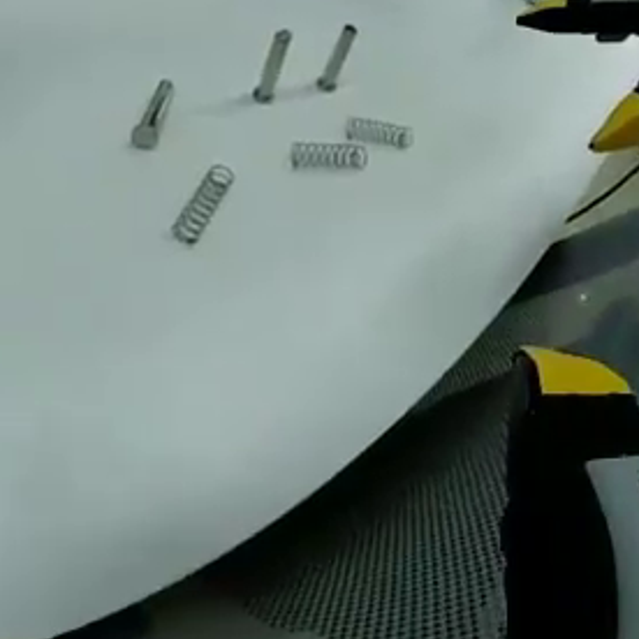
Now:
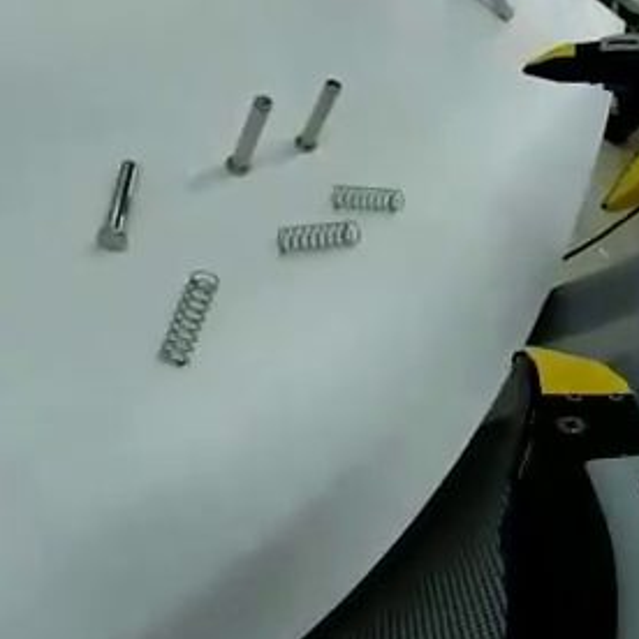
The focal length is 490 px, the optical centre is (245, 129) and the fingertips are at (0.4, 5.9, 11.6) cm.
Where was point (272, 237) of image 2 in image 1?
[286, 151]
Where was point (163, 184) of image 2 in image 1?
[193, 107]
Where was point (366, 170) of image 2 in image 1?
[381, 109]
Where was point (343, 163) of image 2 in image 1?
[360, 102]
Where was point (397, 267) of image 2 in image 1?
[403, 191]
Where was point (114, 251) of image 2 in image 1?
[144, 149]
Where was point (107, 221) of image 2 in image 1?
[142, 122]
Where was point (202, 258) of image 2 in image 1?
[221, 158]
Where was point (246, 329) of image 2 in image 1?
[255, 227]
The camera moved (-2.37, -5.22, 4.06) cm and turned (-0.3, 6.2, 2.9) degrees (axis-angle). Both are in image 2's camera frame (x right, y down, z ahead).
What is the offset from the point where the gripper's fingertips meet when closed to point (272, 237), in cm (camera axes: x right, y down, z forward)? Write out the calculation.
Match in image 1: (286, 151)
Lens distortion: small
Corrected for the turn = (286, 151) rotated by (0.3, -6.2, -2.9) degrees = (234, 148)
Shift in y = 148 - 237 = -89 px
Pixels from centre = 148 - 129 = 19 px
Depth = (focal length * move down - pixels from centre * move ahead) / shift = (490 * (-5.22) - 19 * 4.06) / (-89) = (-2557.8 - 77.14) / (-89) = -2634.94 / (-89) = 29.6 cm
Right of the camera = (x - centre x) * depth / focal length = (272 - 245) * 29.6 / 490 = 1.6 cm
Down from the camera = (y - centre y) * depth / focal length = (237 - 129) * 29.6 / 490 = 6.5 cm
Offset = (right, down, depth) - fingertips = (1.6, 6.5, 29.6) - (0.4, 5.9, 11.6) = (1.2, 0.6, 18.0) cm
Between the fingers? no
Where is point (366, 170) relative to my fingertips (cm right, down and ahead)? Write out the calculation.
Match in image 1: (381, 109)
Lens distortion: small
Corrected for the turn = (381, 109) rotated by (0.3, -6.2, -2.9) degrees = (324, 102)
Shift in y = 102 - 170 = -68 px
Pixels from centre = 102 - 129 = -27 px
Depth = (focal length * move down - pixels from centre * move ahead) / shift = (490 * (-5.22) - (-27) * 4.06) / (-68) = (-2557.8 - (-109.62)) / (-68) = -2448.18 / (-68) = 36.0 cm
Right of the camera ~ 9.1 cm
Down from the camera ~ 3.0 cm
Offset = (right, down, depth) - fingertips = (9.1, 3.0, 36.0) - (0.4, 5.9, 11.6) = (8.7, -2.9, 24.4) cm
Between the fingers? no
